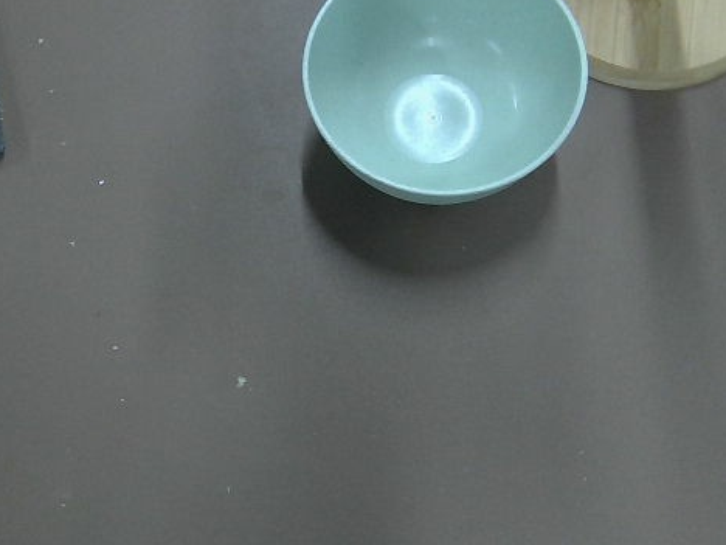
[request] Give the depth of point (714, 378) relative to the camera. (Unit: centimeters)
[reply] 36.1 cm.
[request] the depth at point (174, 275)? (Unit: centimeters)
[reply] 37.8 cm.
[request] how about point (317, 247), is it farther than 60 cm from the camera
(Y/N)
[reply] N.
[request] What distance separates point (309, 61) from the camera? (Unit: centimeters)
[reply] 34.5 cm.
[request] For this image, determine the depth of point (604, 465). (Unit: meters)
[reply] 0.352 m.
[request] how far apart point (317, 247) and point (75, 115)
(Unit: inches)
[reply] 6.4 in.
